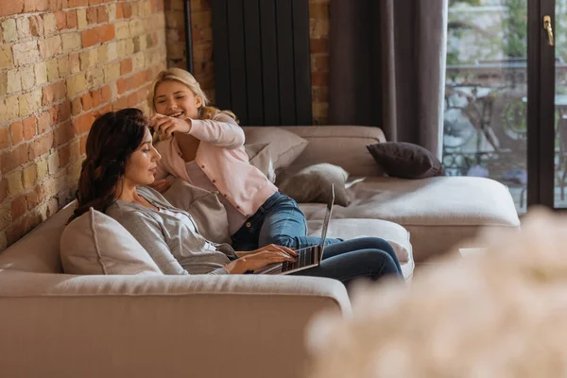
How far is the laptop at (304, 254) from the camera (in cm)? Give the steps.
Endpoints: (333, 183), (255, 273)
True size: about 35.4 cm
Size in the image = sqrt((333 - 255)^2 + (273 - 183)^2) = 119 px
Focal length: about 850 px
Depth = focal length * true size / size in the image = 850 * 35.4 / 119 = 252.9 cm
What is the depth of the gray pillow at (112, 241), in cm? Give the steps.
Endpoints: (61, 264), (156, 264)
True size: about 24.9 cm
Size in the image = 156 - 61 = 95 px
Depth = focal length * true size / size in the image = 850 * 24.9 / 95 = 222.8 cm
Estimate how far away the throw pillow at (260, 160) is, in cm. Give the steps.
Endpoints: (264, 143), (272, 183)
True size: about 17.7 cm
Size in the image = sqrt((272 - 264)^2 + (183 - 143)^2) = 41 px
Depth = focal length * true size / size in the image = 850 * 17.7 / 41 = 367.0 cm
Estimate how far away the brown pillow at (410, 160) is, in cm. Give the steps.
Endpoints: (366, 146), (444, 174)
True size: about 39.5 cm
Size in the image = sqrt((444 - 366)^2 + (174 - 146)^2) = 83 px
Depth = focal length * true size / size in the image = 850 * 39.5 / 83 = 404.5 cm
